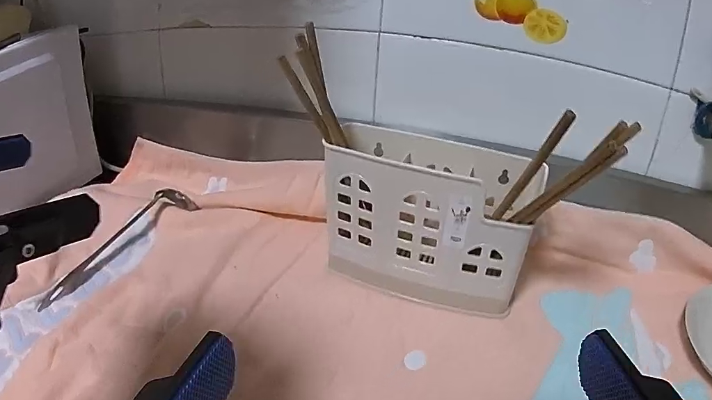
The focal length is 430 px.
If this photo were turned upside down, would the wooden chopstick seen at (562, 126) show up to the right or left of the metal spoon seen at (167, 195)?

left

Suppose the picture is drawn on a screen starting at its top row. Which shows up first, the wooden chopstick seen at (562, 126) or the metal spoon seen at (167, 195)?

the wooden chopstick

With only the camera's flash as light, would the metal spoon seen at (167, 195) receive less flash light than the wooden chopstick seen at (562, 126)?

yes

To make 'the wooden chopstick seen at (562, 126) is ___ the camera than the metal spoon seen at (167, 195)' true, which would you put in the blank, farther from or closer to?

closer to

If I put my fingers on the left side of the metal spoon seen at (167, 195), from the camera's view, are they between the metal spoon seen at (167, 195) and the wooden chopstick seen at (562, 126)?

no

